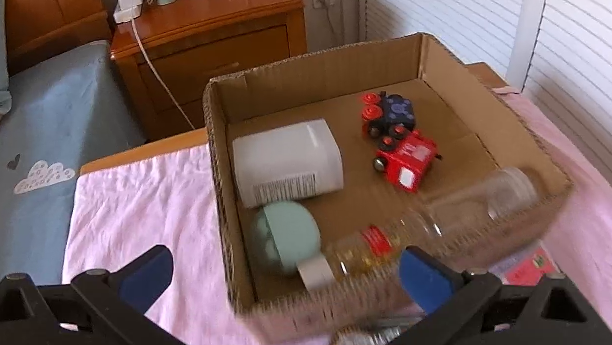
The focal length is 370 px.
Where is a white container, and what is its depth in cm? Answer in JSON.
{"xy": [291, 161], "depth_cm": 28.3}
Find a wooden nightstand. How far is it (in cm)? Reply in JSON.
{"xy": [196, 39], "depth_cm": 79.9}
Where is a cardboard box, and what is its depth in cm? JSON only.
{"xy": [478, 135], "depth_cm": 32.9}
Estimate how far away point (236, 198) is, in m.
0.305
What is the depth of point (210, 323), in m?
0.260
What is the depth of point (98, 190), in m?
0.368
